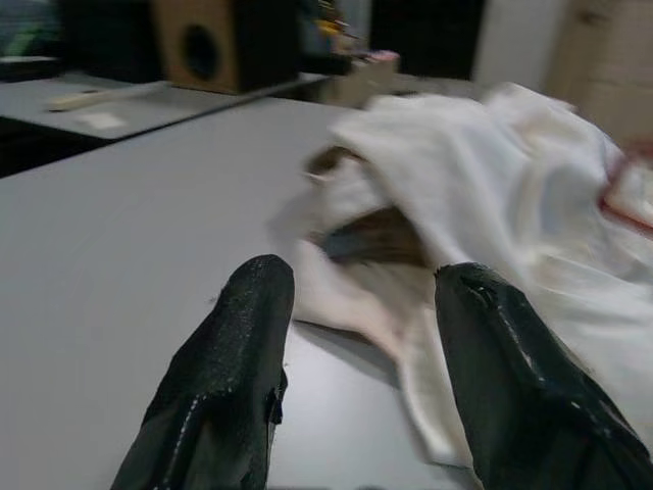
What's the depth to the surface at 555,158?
about 10.2 inches
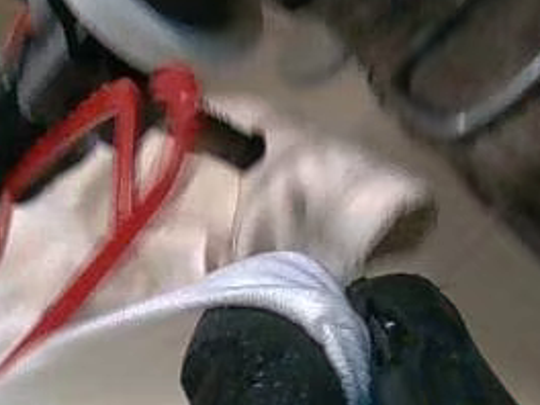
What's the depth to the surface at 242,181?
about 14.8 inches
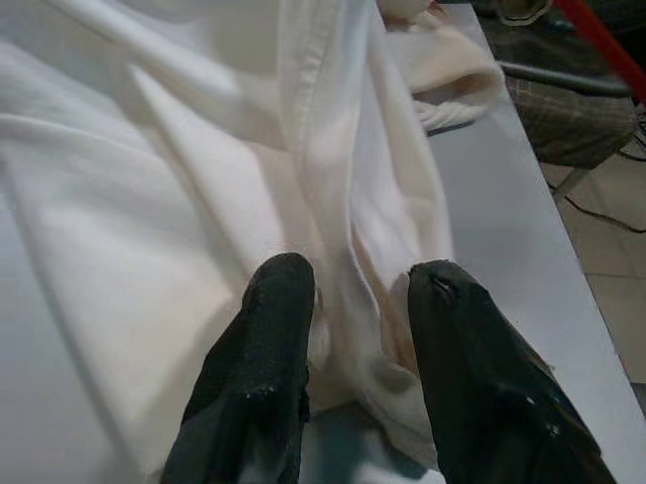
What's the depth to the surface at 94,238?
about 4.6 inches
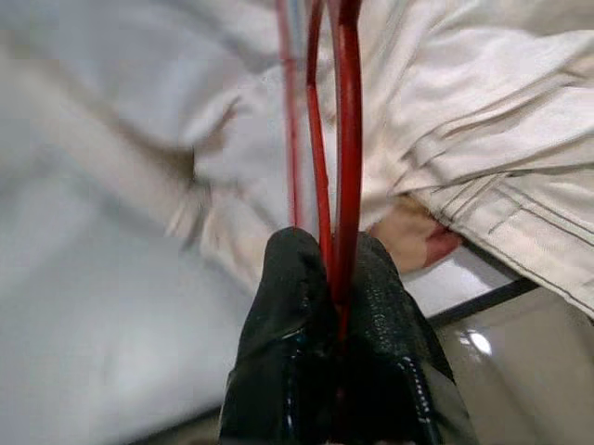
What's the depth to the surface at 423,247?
about 7.5 inches
